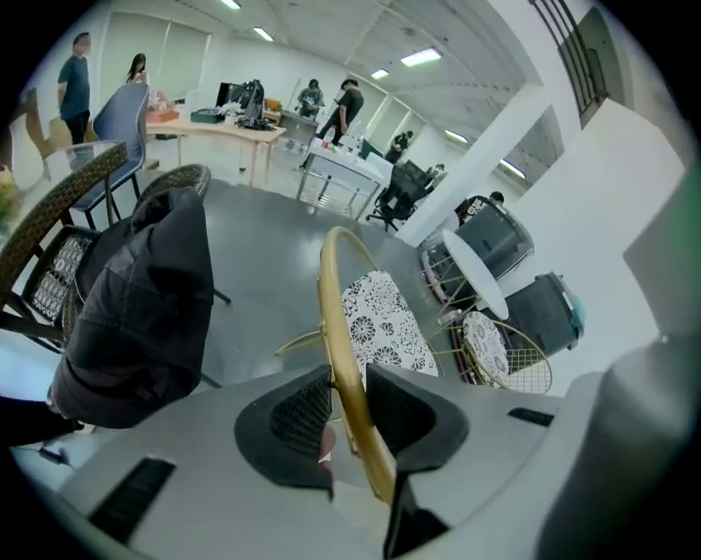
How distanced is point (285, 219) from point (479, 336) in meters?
1.432

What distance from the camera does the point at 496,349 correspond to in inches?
27.83

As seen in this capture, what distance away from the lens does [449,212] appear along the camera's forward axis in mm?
1466

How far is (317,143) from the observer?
1.036 meters

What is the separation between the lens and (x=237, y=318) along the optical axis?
26.15 inches

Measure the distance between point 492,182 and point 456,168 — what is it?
8.990 ft

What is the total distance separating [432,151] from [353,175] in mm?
3809

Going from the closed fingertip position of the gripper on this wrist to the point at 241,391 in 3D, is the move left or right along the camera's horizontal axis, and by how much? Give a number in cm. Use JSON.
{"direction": "left", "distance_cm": 5.8}

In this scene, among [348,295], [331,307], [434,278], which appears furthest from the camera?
[434,278]

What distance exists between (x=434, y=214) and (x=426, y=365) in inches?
59.42

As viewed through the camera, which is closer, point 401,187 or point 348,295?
point 348,295

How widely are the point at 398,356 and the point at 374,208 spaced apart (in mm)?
2039

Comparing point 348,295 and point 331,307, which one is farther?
point 348,295

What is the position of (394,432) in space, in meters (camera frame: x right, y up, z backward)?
(0.023, -0.084, -0.072)

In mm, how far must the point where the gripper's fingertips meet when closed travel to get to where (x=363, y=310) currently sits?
325

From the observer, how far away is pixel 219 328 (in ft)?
1.994

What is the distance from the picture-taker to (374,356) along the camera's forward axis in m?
0.405

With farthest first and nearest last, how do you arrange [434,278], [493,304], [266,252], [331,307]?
1. [434,278]
2. [266,252]
3. [493,304]
4. [331,307]

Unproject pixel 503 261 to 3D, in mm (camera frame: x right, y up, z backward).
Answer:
(1189, 167, -1044)

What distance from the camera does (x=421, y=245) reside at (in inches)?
74.45

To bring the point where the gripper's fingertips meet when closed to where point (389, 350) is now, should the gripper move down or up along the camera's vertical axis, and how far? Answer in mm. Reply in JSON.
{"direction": "down", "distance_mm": 139}

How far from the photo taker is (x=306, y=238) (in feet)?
3.676

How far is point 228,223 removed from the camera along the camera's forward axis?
2.922 feet

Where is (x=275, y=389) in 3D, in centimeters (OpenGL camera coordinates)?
(-3.5, -4.9, -6.3)

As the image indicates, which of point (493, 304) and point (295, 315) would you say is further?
point (295, 315)

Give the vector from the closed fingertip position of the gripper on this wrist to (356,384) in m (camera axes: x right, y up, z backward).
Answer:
(-0.006, -0.014, 0.010)

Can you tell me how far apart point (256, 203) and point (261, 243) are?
0.434 meters
